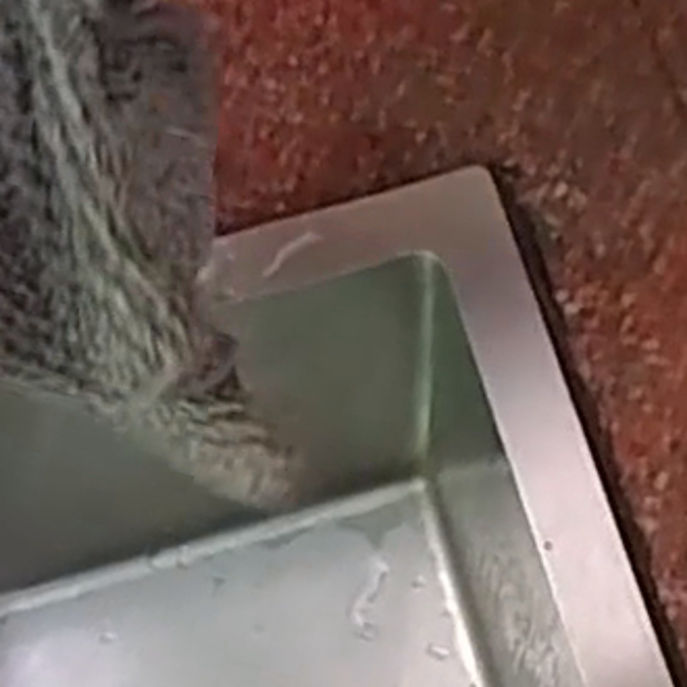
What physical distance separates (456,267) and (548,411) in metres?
0.06

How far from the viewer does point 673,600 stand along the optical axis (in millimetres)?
397

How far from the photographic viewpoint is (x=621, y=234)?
0.44 metres

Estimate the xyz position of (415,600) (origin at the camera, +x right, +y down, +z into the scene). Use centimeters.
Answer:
(3.2, 11.4, 59.7)

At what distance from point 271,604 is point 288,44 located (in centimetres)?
25.3

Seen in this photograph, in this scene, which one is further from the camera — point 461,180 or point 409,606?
point 409,606

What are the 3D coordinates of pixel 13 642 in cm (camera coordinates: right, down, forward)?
(-14.7, 13.3, 60.1)

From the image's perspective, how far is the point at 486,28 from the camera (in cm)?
47.4

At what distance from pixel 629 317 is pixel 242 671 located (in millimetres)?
262

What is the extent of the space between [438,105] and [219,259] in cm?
9.3

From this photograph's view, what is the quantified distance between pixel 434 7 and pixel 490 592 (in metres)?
0.26

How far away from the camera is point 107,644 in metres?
0.60

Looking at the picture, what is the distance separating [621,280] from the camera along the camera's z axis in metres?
0.44

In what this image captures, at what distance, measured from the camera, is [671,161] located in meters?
0.45

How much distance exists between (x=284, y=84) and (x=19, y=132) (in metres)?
0.15

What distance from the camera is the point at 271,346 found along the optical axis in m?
0.48

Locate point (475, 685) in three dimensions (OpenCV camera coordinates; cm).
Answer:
(5.7, 14.8, 58.1)

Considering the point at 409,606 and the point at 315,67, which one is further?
the point at 409,606

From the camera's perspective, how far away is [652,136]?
0.45 m

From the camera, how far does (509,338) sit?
0.43 metres

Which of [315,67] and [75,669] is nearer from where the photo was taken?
[315,67]
